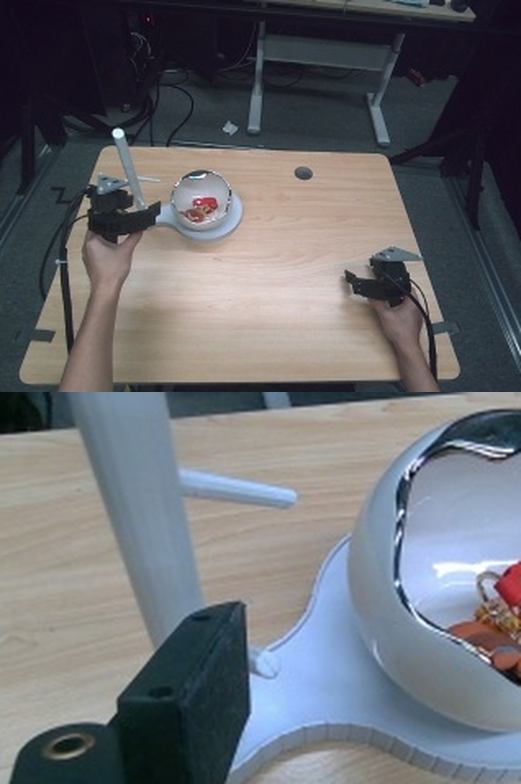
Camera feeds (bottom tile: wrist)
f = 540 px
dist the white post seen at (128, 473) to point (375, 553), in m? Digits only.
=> 0.095
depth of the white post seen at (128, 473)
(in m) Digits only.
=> 0.133
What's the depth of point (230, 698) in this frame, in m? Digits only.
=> 0.091
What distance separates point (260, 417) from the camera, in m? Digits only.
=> 0.407
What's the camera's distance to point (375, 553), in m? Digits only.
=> 0.194
